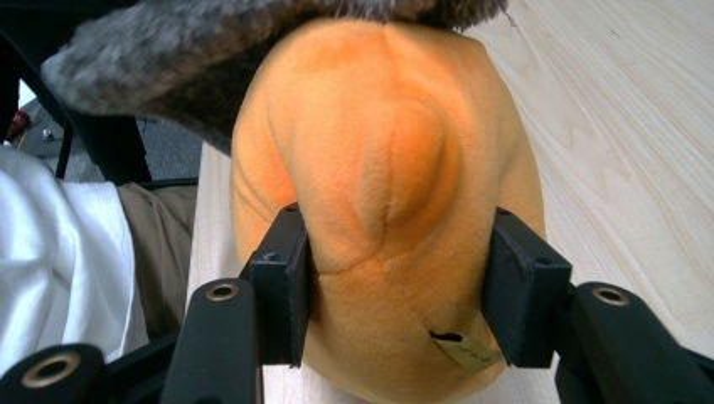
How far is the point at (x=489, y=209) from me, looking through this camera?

~8.3 cm

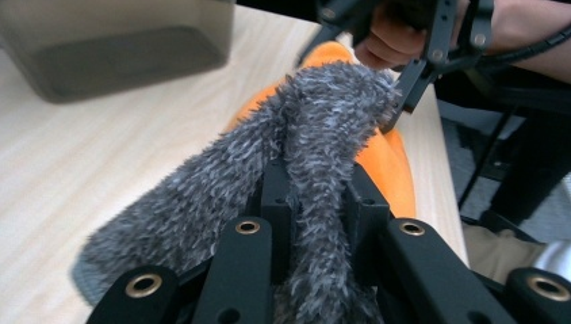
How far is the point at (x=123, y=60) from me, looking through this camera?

~27.0 cm

